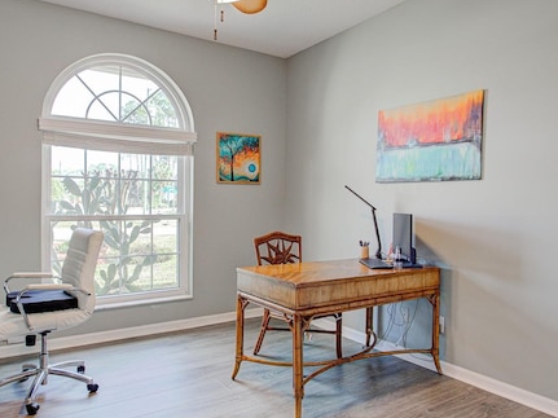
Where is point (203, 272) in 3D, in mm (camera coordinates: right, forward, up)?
(-738, 4163, -620)

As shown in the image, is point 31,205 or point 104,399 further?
point 31,205

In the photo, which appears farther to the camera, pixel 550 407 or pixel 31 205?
pixel 31 205

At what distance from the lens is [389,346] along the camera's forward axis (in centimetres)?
343

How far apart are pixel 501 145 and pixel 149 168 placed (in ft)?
9.43

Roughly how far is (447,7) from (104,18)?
2729 millimetres

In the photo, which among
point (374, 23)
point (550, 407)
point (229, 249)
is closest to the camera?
point (550, 407)

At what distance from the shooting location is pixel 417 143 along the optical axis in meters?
3.21

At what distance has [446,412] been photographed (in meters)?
2.49

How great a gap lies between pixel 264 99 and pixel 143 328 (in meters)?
2.57

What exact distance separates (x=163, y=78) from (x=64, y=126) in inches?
39.6

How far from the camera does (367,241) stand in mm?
3643

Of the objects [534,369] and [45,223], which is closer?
[534,369]

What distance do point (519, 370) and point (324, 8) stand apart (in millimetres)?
2938

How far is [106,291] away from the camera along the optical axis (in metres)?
3.75

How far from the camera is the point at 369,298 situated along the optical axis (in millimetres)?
2691

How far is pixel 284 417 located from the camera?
240 centimetres

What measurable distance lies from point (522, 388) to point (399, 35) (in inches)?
104

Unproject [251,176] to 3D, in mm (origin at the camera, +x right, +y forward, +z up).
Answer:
(-286, 4432, 337)

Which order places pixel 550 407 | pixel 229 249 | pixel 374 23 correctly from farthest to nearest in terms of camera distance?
pixel 229 249 → pixel 374 23 → pixel 550 407

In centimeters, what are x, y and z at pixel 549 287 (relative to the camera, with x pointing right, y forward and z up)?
(156, 250, -46)

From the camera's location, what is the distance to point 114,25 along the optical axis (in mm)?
3624

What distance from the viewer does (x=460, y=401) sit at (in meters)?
2.63
